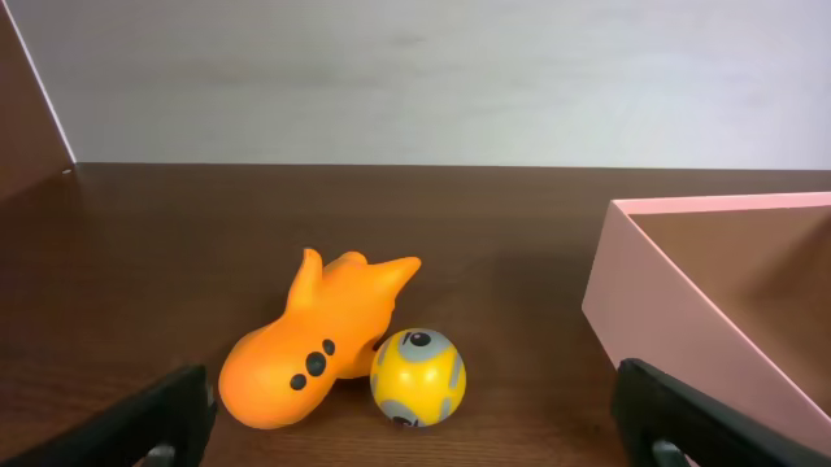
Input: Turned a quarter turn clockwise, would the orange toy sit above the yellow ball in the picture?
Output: yes
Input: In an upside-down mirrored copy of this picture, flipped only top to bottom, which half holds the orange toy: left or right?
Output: left
